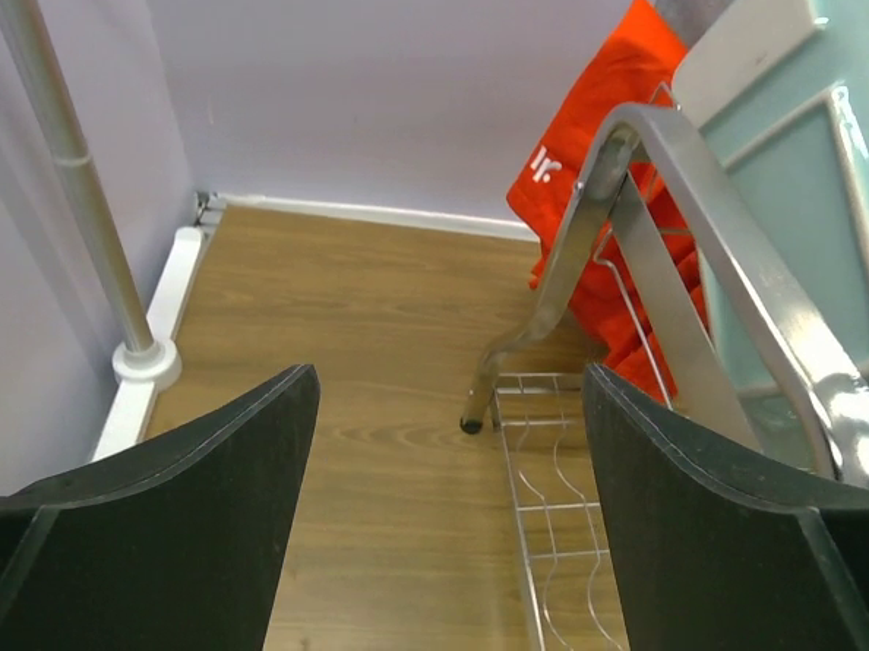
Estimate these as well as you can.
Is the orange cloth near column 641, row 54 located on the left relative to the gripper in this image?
no
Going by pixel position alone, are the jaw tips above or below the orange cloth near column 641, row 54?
below
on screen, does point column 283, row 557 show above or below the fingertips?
below
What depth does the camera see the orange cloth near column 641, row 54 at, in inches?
17.8 inches
